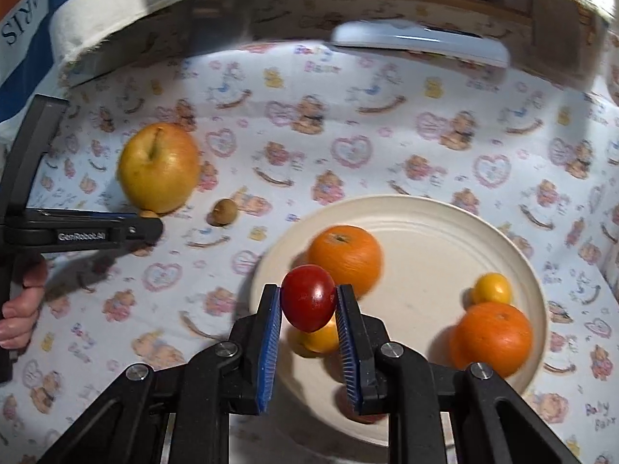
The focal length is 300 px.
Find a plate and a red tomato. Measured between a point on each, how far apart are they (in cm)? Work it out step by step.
Plate: at (438, 247), depth ≈ 21.9 cm
Red tomato: at (306, 286), depth ≈ 11.2 cm
Difference in the image plane ≈ 10.4 cm
Depth difference = 21.9 − 11.2 = 10.7 cm
Straight-line distance = √(difference in the image plane² + depth difference²) = √(10.4² + 10.7²) = 14.9 cm
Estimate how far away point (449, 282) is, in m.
0.193
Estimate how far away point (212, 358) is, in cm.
7.2
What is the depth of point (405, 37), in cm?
18.0
